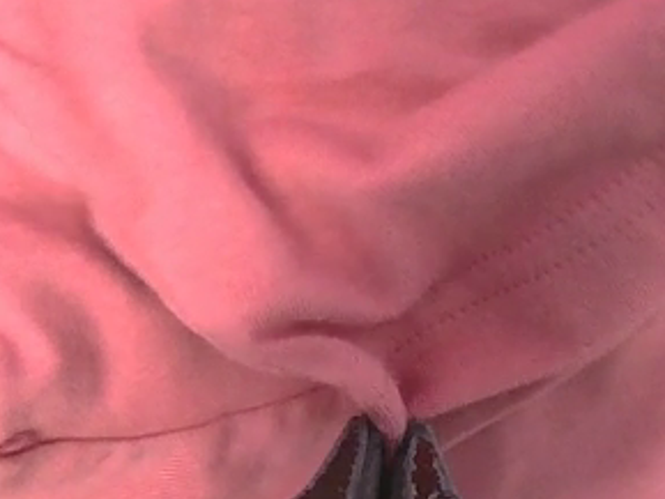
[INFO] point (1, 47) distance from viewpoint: 13.2 cm
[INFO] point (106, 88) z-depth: 13.3 cm
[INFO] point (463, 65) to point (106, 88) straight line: 5.4 cm
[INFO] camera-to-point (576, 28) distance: 13.9 cm
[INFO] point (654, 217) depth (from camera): 14.5 cm
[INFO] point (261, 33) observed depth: 13.8 cm
